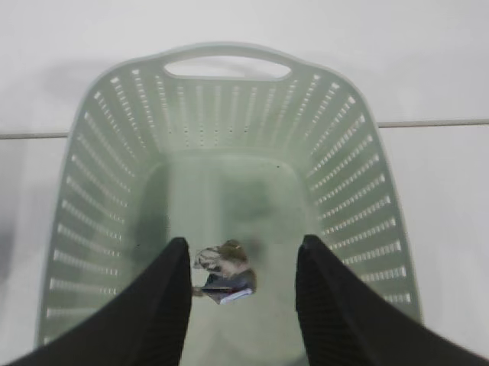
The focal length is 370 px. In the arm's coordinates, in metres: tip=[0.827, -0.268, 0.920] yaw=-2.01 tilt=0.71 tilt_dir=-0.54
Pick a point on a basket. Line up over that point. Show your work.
Basket: pixel (230, 114)
Spot straight below the gripper: (221, 261)
Offset right in the image ≈ 0.003 m
Offset up in the image ≈ 0.089 m
Image right, in the arm's axes = (cos(yaw), sin(yaw)) = (cos(-2.01), sin(-2.01)) = (-0.425, -0.905)
Image up, in the arm's axes = (-sin(yaw), cos(yaw)) = (0.905, -0.425)
Move = offset right × image right + offset up × image up = 0.003 × (-0.425, -0.905) + 0.089 × (0.905, -0.425) = (0.079, -0.041) m
Goal = tip + move = (0.827, -0.268) + (0.079, -0.041) = (0.906, -0.309) m
Distance to move = √(0.079² + (-0.041)²) = 0.089 m
Already lined up (within 0.02 m)? 0.089 ≥ 0.02, so no
